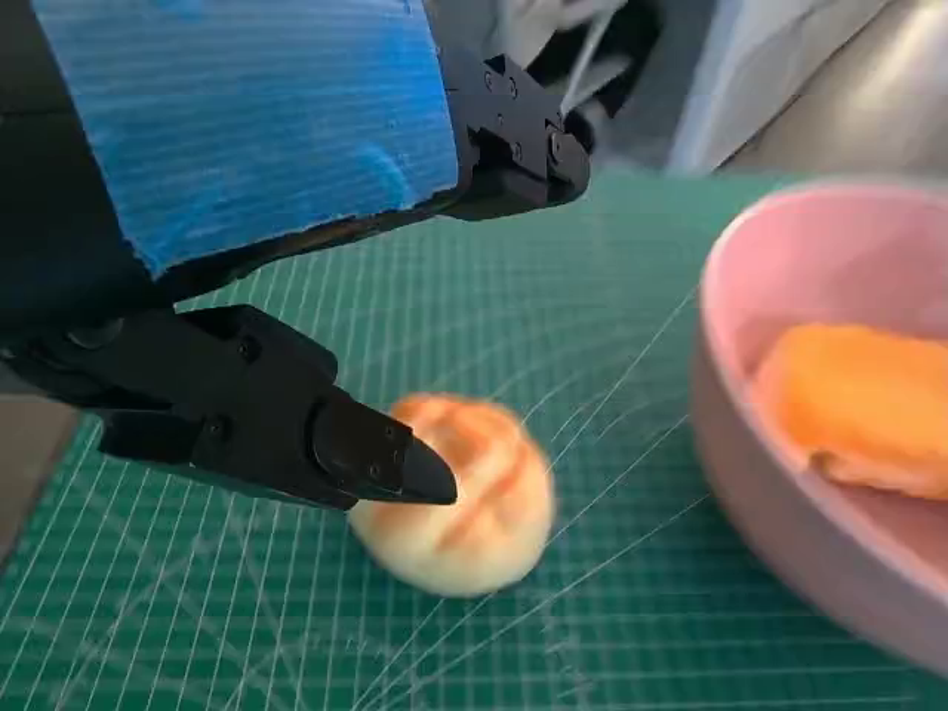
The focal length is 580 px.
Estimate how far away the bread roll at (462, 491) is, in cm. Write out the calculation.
Physical size ≈ 7.0 cm
Edges: (422, 589), (499, 404)
Size in pixels = √((499 - 422)² + (589 - 404)²) = 200 px
Distance from the camera = focal length × physical size / size in pixels = 580 × 7.0 / 200 = 20.3 cm
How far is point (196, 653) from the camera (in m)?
0.20
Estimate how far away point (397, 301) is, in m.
0.32
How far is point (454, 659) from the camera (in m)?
0.20
